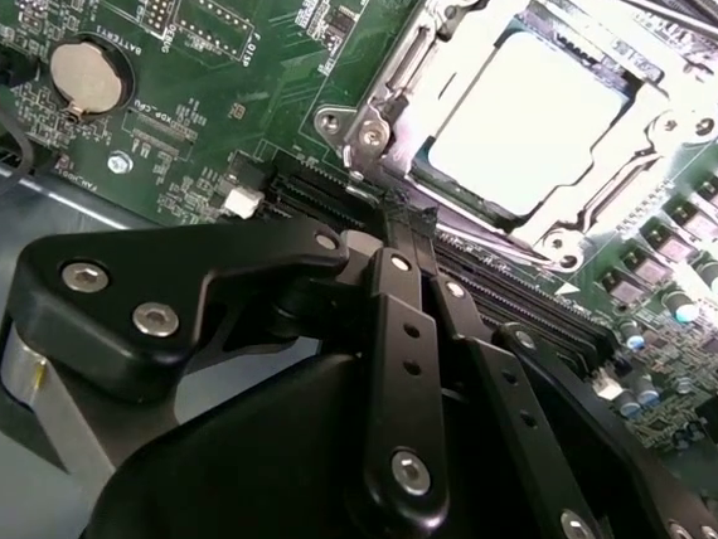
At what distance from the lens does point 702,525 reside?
8.2 cm

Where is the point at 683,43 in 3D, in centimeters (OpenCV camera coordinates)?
(8.6, -6.0, 13.0)

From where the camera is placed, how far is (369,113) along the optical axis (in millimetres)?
141

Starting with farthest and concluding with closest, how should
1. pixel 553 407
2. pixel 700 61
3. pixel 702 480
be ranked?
pixel 702 480 > pixel 700 61 > pixel 553 407

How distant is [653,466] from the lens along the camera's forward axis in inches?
3.59

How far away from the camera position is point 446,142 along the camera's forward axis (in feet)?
0.468

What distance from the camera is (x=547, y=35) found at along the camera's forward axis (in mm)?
127

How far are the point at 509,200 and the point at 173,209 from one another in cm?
11.0

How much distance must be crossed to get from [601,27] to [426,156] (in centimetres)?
5.6

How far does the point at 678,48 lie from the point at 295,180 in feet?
0.367

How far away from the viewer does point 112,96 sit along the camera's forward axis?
141 millimetres

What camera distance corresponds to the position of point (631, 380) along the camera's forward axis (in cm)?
20.3

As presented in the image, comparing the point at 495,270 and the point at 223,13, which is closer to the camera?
the point at 223,13

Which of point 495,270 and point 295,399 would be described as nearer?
point 295,399

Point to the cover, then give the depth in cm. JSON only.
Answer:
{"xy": [392, 101], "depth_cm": 13.8}

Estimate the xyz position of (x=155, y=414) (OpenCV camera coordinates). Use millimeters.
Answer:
(-29, 21, 70)

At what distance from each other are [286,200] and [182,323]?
0.296 ft

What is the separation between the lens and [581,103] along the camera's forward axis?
0.442ft

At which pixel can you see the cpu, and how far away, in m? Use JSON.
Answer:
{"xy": [529, 120], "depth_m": 0.137}
